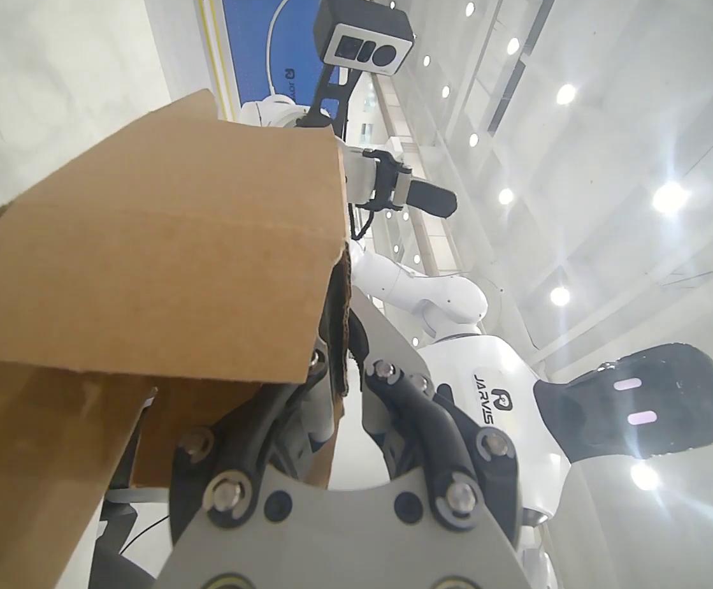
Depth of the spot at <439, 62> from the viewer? 584 centimeters
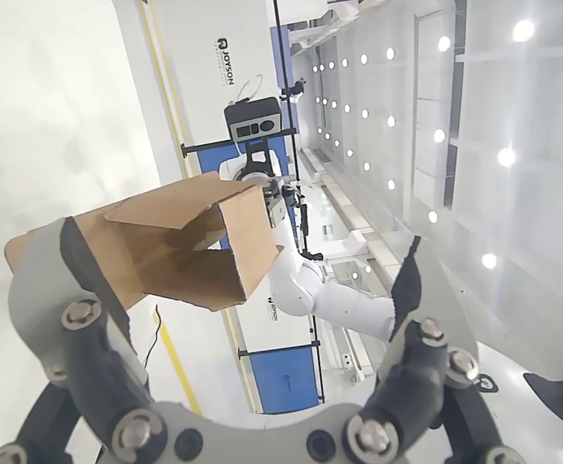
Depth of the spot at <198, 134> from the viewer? 312 centimeters
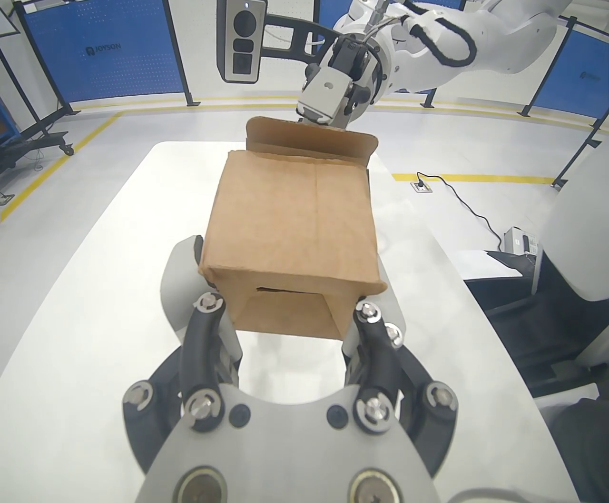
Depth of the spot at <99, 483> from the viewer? 17 centimeters
